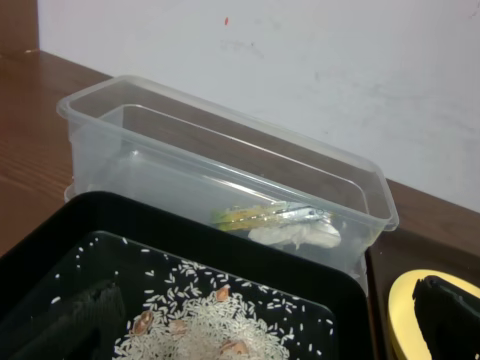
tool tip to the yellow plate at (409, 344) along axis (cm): 13
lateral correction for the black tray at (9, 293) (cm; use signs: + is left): +17
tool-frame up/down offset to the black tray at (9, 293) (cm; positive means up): -9
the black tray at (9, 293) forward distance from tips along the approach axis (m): 0.09
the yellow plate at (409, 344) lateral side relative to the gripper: right
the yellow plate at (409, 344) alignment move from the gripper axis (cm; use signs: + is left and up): [-13, -20]
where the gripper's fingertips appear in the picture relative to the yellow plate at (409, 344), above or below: above
